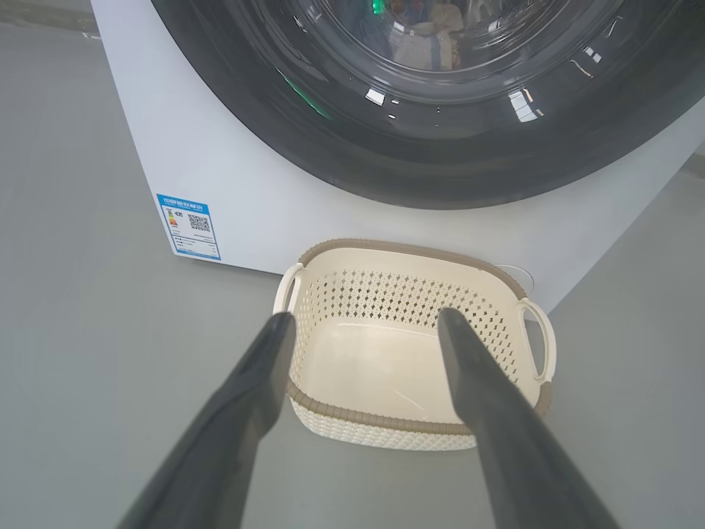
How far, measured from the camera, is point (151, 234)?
1.928ft

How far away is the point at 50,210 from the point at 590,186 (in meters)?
0.776

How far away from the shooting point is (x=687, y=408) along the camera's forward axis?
47.7cm

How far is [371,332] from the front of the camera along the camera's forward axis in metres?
0.515

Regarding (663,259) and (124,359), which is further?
(663,259)

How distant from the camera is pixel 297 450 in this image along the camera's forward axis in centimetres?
40.1

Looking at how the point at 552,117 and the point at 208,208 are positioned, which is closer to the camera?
the point at 552,117

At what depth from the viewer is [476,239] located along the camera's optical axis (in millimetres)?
433

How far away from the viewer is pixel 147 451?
1.266 ft

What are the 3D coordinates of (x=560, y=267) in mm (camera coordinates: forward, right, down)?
(446, 271, 4)

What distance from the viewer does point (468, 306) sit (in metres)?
0.488

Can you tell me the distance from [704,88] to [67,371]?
677 millimetres

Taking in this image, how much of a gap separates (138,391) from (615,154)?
54.7cm

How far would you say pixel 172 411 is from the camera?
41.5 centimetres

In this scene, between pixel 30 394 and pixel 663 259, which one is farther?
pixel 663 259

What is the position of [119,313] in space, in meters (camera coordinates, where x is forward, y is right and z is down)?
(0.490, -0.307, 0.065)

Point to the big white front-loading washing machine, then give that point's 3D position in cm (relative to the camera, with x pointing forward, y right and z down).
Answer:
(237,168), at (40.5, -12.7, -10.6)

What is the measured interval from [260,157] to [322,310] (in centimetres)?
21.2
